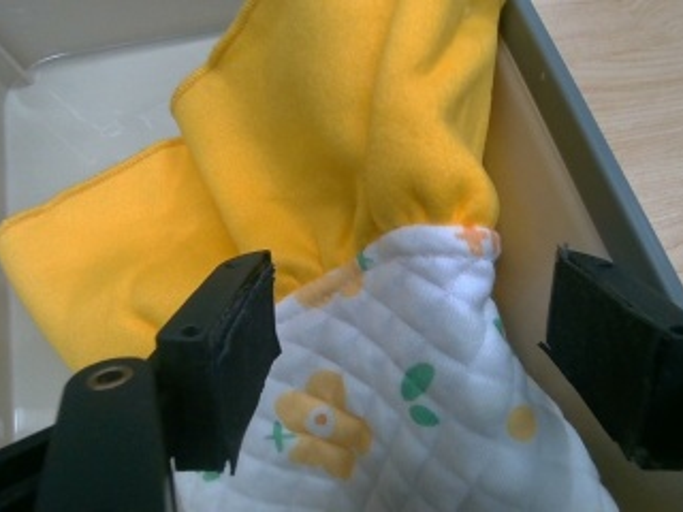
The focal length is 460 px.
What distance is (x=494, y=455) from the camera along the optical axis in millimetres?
89

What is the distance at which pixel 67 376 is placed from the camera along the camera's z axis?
170mm

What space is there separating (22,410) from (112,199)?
8.3cm

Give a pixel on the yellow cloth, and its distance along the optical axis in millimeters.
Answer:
[338,139], 107 millimeters

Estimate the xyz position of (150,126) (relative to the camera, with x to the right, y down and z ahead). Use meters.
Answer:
(-0.084, -0.057, 0.208)

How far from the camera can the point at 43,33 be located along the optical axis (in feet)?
0.66

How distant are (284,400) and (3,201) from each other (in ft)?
0.49

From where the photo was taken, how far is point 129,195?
0.498ft

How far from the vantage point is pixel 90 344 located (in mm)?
137

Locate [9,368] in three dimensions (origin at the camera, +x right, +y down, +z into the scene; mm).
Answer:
(-118, 40, 169)

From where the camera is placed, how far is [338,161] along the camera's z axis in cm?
11.1

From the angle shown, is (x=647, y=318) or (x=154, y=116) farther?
(x=154, y=116)

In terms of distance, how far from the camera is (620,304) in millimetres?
71

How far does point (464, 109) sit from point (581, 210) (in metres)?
0.04

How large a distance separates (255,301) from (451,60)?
0.218 ft

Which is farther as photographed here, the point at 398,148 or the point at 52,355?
the point at 52,355

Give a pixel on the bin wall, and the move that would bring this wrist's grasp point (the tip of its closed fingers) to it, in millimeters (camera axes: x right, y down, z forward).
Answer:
(553,203), offset (41, -21, 7)

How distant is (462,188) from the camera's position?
0.298ft

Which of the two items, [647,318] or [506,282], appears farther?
[506,282]
